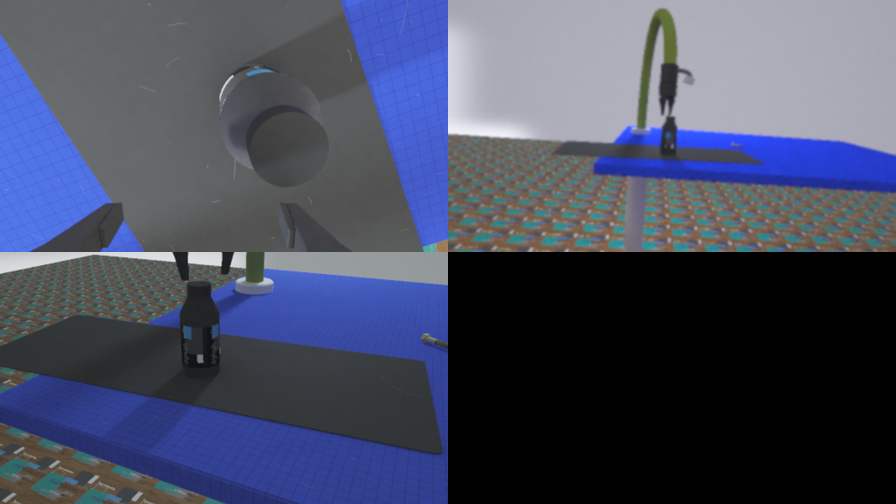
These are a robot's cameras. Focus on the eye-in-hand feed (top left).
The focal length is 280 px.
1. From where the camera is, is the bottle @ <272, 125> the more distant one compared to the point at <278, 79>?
No.
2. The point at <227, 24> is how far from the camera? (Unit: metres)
0.204 m.
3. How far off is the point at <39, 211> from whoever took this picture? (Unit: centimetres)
24.2 cm.
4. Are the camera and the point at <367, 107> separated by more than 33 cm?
No.
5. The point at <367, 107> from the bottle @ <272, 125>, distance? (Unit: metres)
0.153 m.
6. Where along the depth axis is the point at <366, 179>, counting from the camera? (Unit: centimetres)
24.0 cm.
